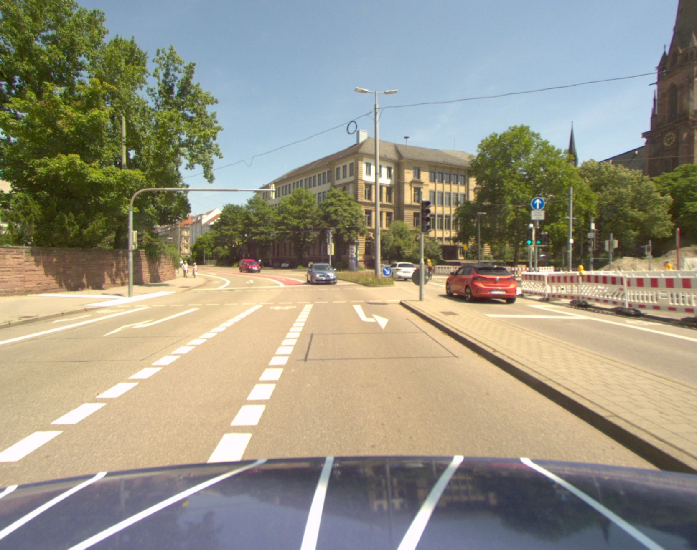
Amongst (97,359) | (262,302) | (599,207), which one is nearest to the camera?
(97,359)

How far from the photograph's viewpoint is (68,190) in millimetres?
19004

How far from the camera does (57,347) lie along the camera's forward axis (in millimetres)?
7809

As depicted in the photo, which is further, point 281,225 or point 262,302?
point 281,225

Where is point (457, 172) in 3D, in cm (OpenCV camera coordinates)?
(2065, -1951, 7313)

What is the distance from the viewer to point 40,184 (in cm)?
1954

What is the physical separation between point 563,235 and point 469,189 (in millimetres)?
27052

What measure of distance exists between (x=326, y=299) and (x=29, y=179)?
1770 cm

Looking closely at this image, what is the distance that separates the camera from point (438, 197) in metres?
71.2

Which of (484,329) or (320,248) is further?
(320,248)

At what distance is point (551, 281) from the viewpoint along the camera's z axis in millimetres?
15339

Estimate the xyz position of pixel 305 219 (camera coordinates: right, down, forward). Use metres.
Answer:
(-7.98, -10.08, 68.80)

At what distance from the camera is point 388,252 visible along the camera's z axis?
60.8 meters

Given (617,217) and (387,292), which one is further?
(617,217)

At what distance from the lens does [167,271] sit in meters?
30.2

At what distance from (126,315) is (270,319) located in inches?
211

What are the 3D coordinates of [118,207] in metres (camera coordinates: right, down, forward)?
(-12.82, -3.78, 20.47)

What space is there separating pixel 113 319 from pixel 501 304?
13562 mm

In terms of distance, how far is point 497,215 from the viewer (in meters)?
54.5

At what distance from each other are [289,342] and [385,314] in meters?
4.65

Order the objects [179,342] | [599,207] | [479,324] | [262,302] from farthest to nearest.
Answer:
[599,207], [262,302], [479,324], [179,342]

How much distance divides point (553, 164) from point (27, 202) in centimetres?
5286

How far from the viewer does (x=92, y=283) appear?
21.0 m
